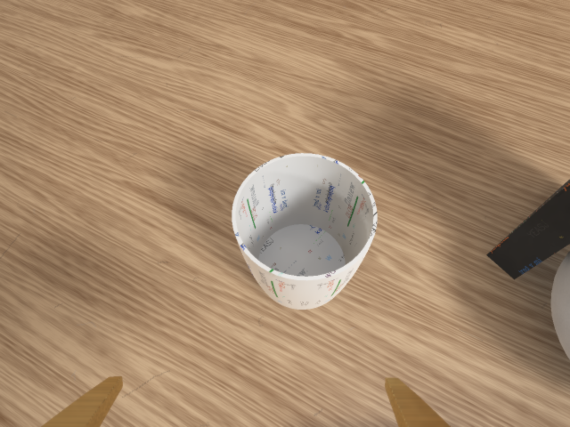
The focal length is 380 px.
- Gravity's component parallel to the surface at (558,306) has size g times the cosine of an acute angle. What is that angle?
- 10 deg.
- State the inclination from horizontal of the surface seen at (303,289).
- 88 deg.
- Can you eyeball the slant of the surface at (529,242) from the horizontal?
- 90 deg.
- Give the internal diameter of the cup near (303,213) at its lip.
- 67 millimeters.
